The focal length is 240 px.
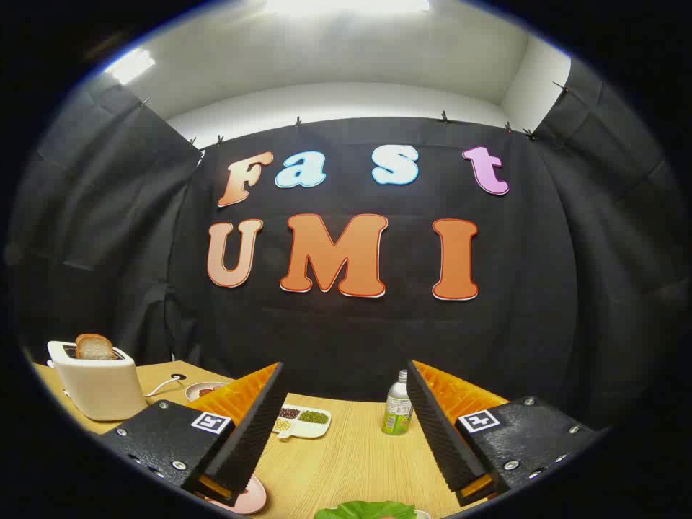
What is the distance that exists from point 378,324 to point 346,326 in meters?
0.11

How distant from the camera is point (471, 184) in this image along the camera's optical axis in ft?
2.61

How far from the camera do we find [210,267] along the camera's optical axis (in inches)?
37.54

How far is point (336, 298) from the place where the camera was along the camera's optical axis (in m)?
0.79

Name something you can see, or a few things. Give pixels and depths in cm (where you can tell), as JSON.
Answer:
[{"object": "pink plate", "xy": [248, 497]}, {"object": "cream toaster", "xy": [99, 386]}, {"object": "leafy greens", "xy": [365, 510]}, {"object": "small bottle", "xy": [397, 406], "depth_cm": 37.0}, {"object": "divided white dish", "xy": [302, 423], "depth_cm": 40.3}, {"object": "desk", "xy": [350, 454]}]

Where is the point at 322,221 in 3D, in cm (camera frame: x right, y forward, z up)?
(-8.7, 86.8, 16.2)

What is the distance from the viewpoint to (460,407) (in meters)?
0.08

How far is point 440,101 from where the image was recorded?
98.7 cm

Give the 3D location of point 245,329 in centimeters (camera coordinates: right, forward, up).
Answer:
(-40.2, 84.5, -31.3)

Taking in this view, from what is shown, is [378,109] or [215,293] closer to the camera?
[215,293]

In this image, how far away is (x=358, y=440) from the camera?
35.1cm

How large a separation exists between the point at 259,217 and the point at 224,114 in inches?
52.95

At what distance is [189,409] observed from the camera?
0.06 meters

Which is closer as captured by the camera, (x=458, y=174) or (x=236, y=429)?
(x=236, y=429)

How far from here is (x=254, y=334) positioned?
0.83 meters

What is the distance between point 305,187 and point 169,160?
0.94m

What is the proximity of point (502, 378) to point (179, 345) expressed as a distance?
56.17 inches

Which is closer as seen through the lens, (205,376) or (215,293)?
(205,376)
